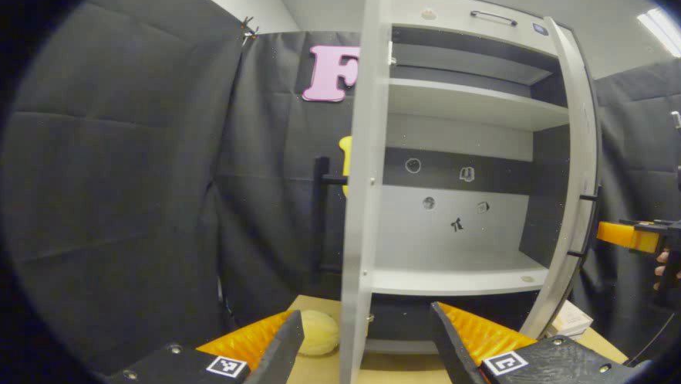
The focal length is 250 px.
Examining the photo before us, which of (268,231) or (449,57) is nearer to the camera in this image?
(449,57)

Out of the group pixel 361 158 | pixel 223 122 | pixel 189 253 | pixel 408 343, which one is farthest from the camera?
pixel 223 122

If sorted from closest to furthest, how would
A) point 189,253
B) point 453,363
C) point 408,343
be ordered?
point 453,363
point 408,343
point 189,253

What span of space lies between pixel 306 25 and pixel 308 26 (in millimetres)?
38

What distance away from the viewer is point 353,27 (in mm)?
2167

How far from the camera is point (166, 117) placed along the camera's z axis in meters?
0.67

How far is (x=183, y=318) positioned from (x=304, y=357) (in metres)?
0.48

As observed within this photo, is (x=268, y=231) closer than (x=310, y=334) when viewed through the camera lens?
No

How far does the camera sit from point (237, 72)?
0.94 metres

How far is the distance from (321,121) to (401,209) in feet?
1.73

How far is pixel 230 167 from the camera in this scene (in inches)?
36.27

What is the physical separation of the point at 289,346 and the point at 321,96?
40.13 inches

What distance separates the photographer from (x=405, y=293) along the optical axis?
457 mm

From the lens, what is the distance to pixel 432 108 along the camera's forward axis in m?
0.58

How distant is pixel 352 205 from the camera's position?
190mm

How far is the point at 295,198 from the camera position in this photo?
95.3 cm

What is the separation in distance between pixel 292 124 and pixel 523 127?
851 mm

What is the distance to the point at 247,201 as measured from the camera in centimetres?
93.2

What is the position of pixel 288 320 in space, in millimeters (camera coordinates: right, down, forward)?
(-32, 86, 126)

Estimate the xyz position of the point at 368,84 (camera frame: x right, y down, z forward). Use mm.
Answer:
(21, -98, 181)

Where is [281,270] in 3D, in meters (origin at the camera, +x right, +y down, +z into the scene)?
(-0.247, 0.370, 0.957)

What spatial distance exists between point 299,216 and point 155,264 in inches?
23.45
